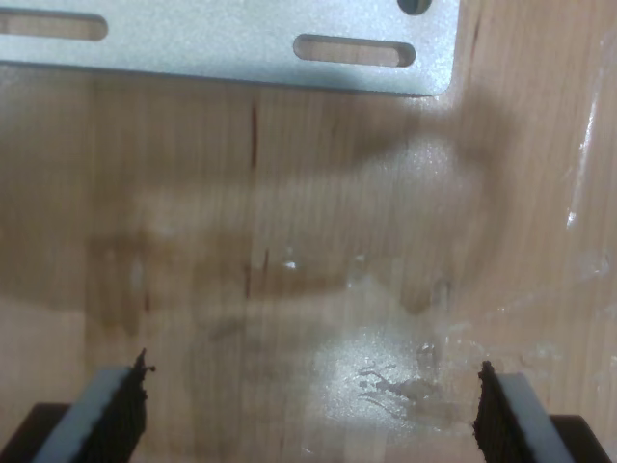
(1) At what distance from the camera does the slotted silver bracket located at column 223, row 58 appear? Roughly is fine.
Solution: 153 millimeters
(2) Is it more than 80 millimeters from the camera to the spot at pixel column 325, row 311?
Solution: yes
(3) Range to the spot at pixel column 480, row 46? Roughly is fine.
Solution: 161 millimeters
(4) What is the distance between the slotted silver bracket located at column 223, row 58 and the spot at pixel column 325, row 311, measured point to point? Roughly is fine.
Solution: 76 millimeters
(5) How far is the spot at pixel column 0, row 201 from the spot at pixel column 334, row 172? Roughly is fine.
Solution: 89 millimeters
